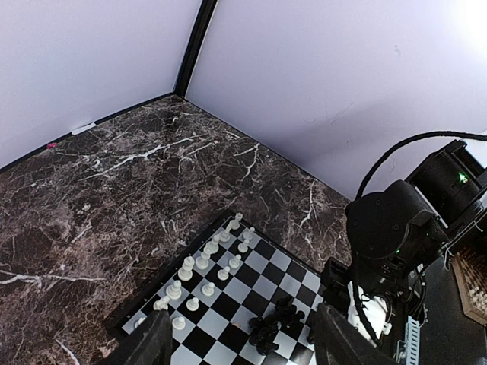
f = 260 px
**Should the TCP slide left or right to align with the board at pixel [251, 296]?**
right

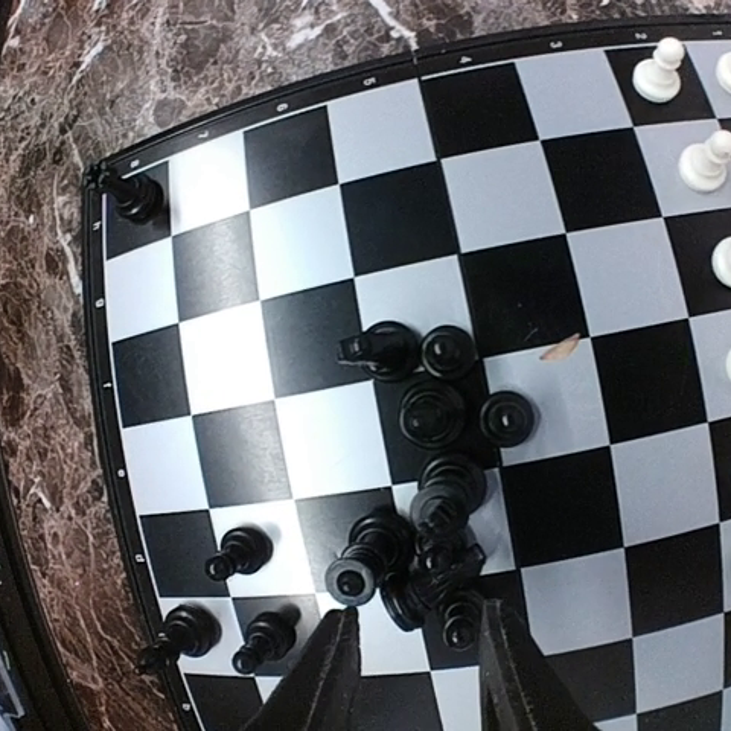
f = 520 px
**Should the TCP slide left or right to align with the small tan scrap at pixel [558, 347]?**
right

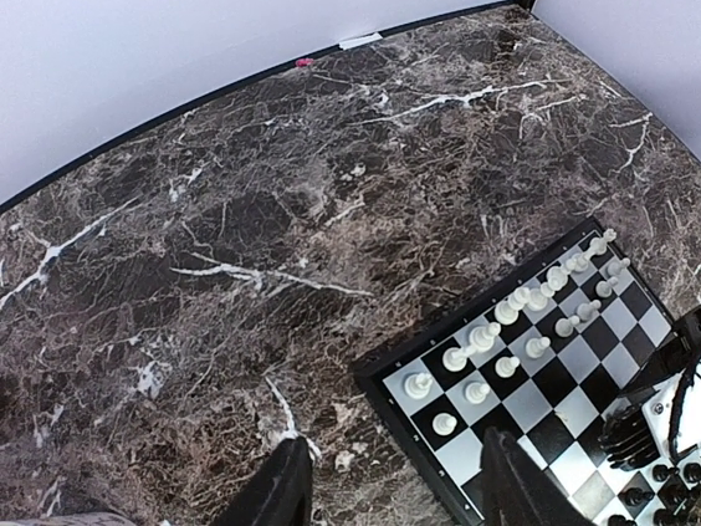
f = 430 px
**Should the TCP slide left or right to align with the board at pixel [567, 394]?**
right

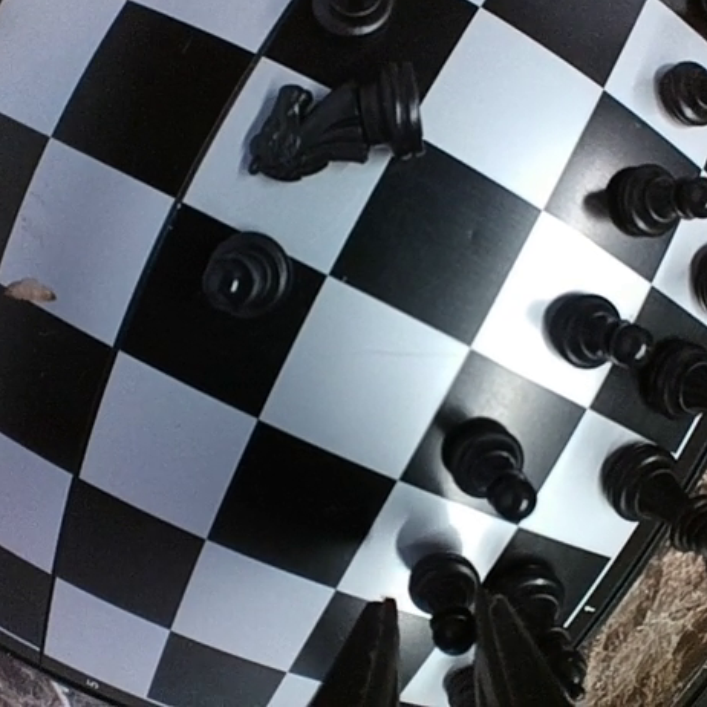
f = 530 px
**Should the TCP slide left or right to align with the black knight at pixel [334, 123]?**
left

